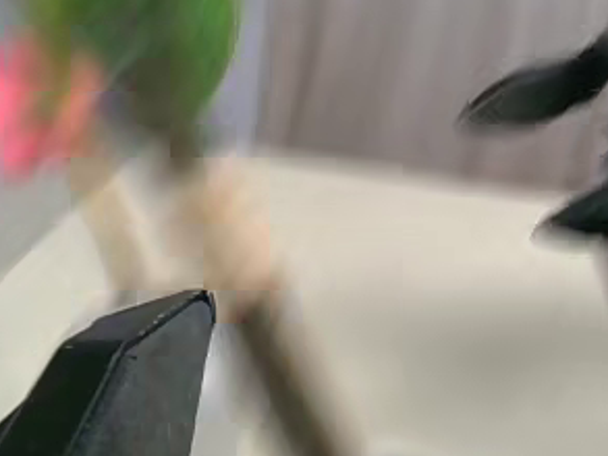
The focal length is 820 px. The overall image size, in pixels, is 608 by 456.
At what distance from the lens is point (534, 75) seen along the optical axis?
361 millimetres

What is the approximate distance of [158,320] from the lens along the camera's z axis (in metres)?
0.09

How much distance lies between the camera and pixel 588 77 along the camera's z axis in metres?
0.36

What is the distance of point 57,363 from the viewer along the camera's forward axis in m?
0.08

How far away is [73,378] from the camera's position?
2.99 inches
